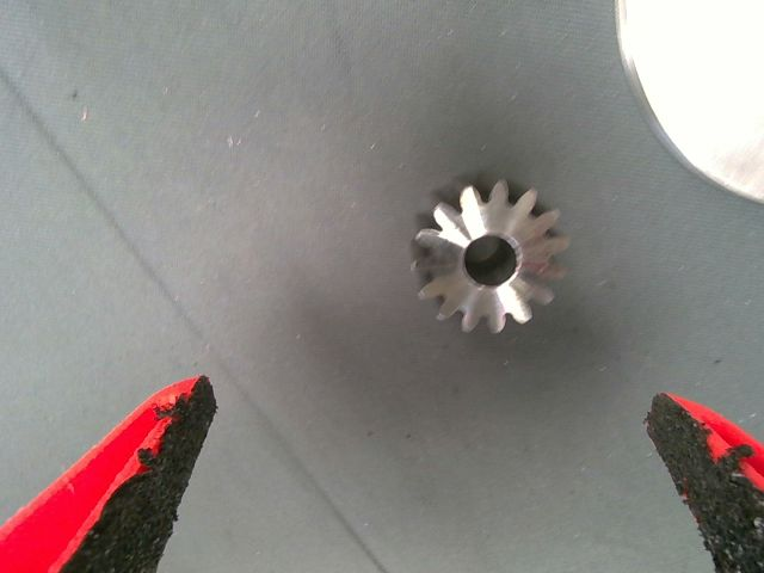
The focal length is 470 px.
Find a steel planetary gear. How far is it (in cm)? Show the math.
Position in the image: (486, 259)
Endpoints: (488, 327), (494, 186)
Span in the image = sqrt((494 - 488)^2 + (327 - 186)^2) = 141 px
Real span ≈ 4.4 cm
Distance from the camera = focal length * real span / span in the image = 470 * 4.4 / 141 = 14.7 cm
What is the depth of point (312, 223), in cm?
14.2
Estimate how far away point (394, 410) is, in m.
0.165
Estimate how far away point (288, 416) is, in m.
0.166
